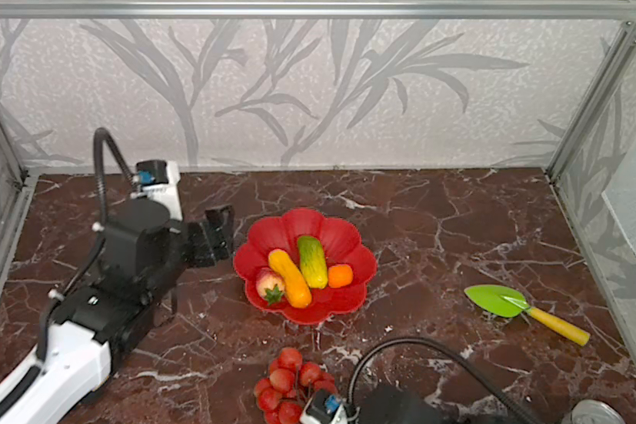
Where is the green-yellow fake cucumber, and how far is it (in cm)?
(311, 253), 104.4 cm
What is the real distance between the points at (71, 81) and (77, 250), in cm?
32.8
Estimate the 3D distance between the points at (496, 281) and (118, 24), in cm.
83.9
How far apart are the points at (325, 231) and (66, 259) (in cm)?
50.4
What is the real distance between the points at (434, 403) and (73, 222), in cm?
76.4
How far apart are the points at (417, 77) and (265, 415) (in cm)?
69.7
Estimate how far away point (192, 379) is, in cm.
93.6
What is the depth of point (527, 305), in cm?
100.2
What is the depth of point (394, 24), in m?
1.024
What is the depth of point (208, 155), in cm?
125.4
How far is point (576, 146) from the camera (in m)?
1.194
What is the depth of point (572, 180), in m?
1.246
